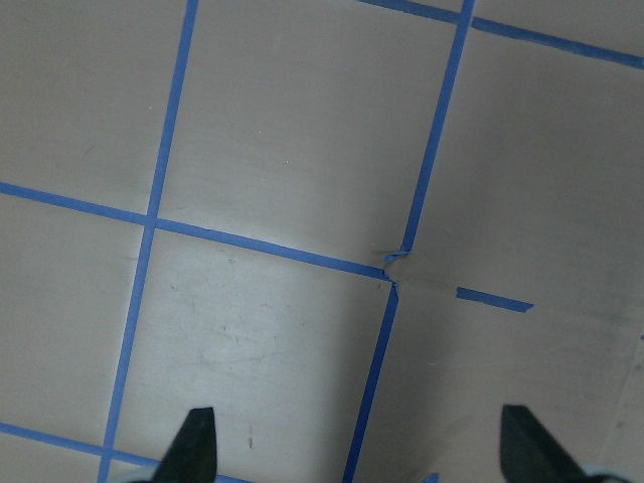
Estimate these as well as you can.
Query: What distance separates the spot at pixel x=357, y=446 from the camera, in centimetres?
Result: about 46.1cm
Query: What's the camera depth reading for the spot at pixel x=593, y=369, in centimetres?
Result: about 44.7cm
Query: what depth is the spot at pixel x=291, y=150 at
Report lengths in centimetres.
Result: about 43.3cm
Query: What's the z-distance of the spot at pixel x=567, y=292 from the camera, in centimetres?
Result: about 44.0cm
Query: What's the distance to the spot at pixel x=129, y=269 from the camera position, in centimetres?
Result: about 44.9cm
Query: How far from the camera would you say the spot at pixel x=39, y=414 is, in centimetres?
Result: about 46.7cm
